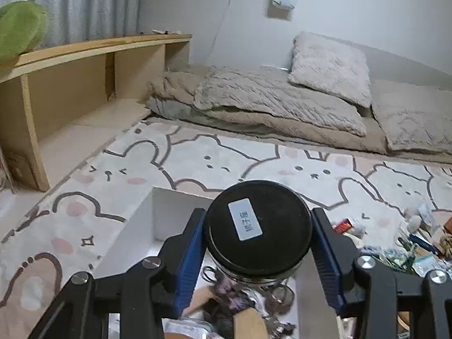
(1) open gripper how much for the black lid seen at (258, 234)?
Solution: 1.9 inches or so.
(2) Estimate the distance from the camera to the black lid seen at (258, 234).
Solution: The black lid seen at (258, 234) sits about 4.1 inches away.
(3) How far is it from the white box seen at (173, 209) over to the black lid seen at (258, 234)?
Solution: Estimated: 12.2 inches.
